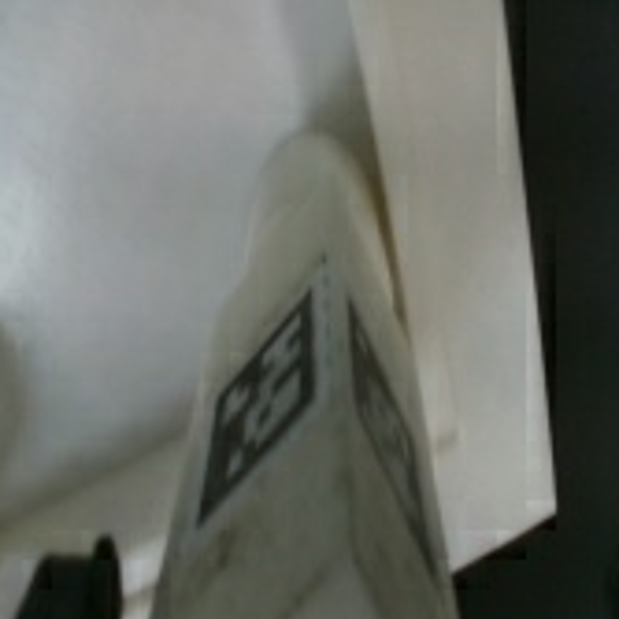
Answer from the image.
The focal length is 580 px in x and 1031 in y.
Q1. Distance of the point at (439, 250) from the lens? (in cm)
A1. around 12.1 cm

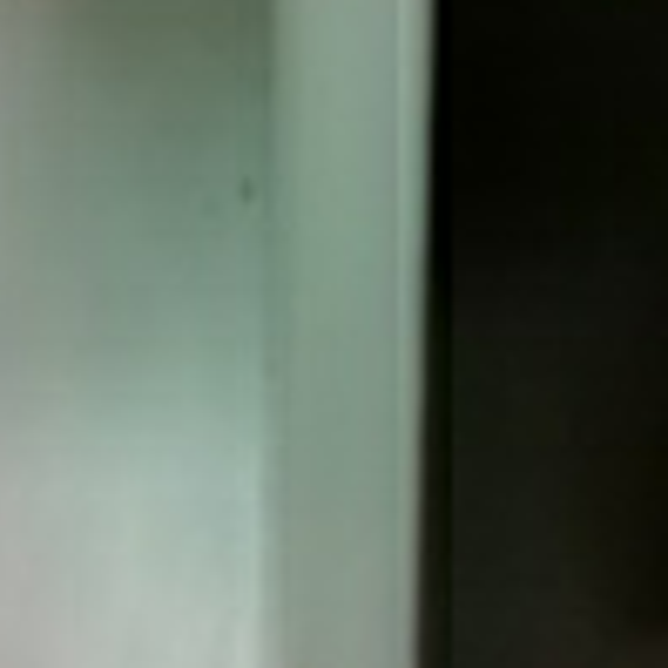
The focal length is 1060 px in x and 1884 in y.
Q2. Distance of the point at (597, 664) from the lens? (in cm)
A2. around 8.7 cm

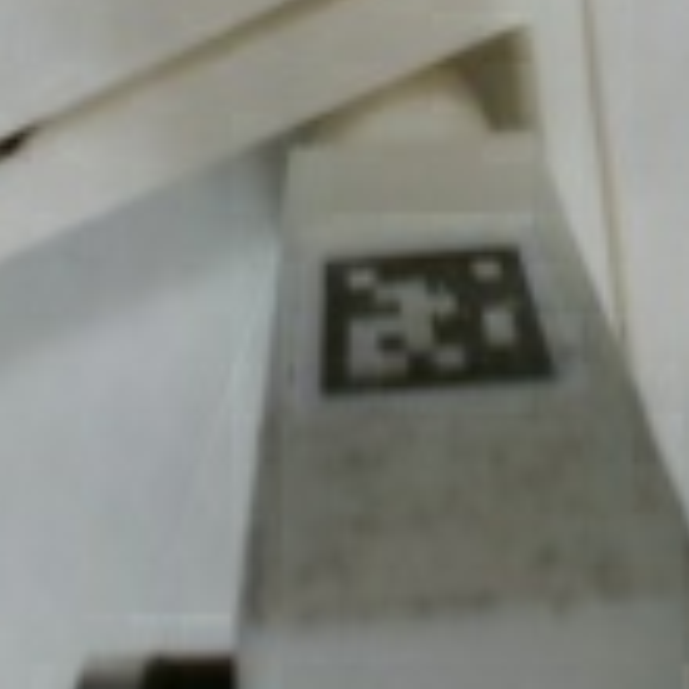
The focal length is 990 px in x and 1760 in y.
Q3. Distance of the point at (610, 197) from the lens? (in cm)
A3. around 12.2 cm

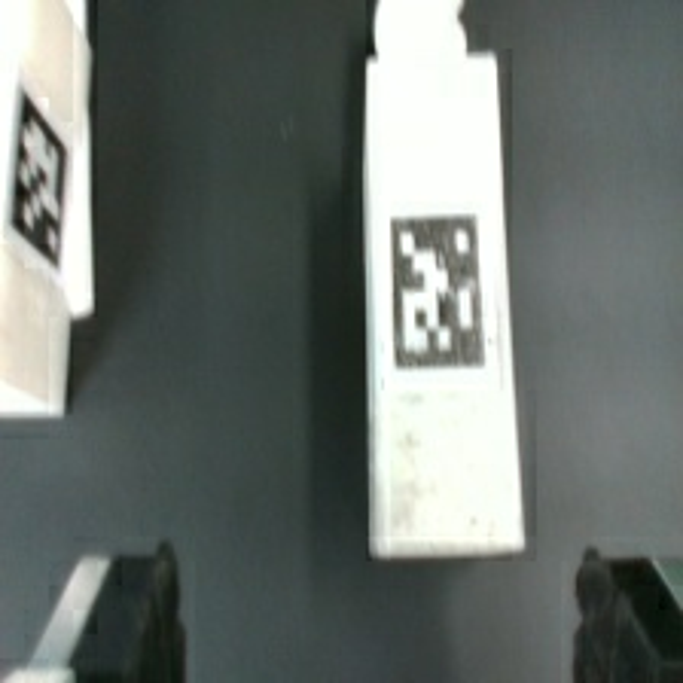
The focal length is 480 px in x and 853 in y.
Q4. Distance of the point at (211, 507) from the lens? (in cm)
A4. around 12.6 cm

